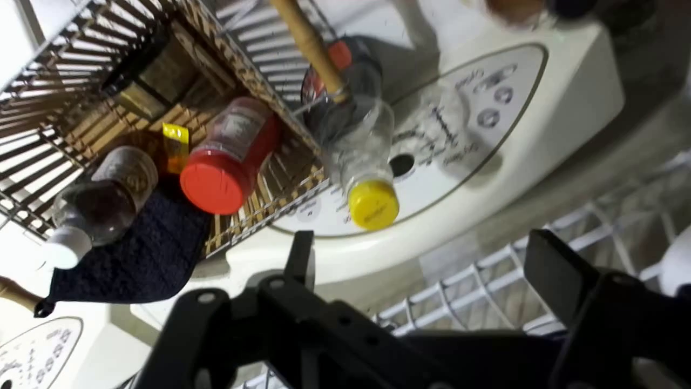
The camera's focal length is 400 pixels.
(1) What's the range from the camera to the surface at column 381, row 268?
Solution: The depth of the surface at column 381, row 268 is 0.449 m.
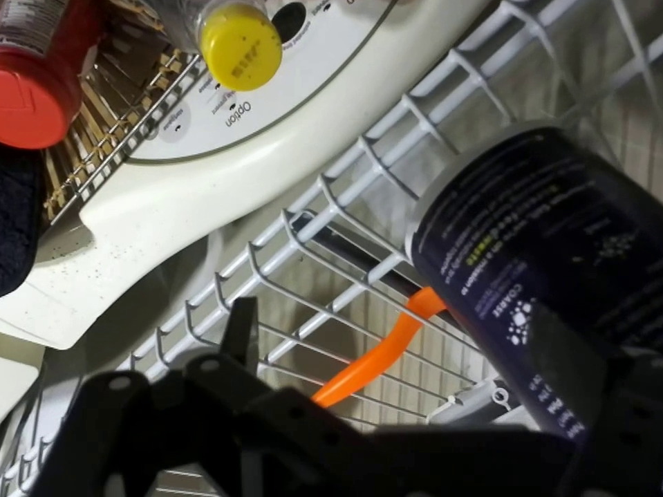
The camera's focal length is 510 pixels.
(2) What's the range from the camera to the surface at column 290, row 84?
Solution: The depth of the surface at column 290, row 84 is 0.370 m.
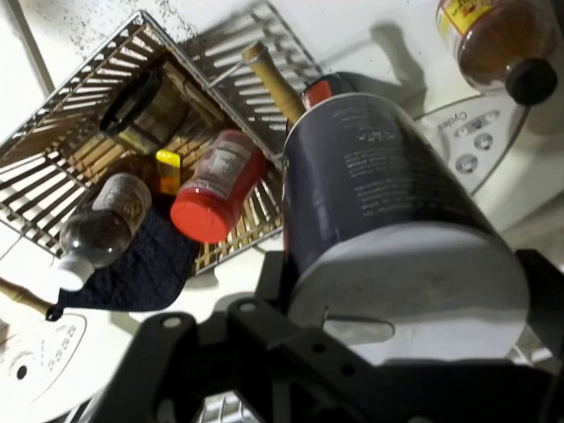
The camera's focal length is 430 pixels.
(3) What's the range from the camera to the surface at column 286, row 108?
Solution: The depth of the surface at column 286, row 108 is 0.370 m.
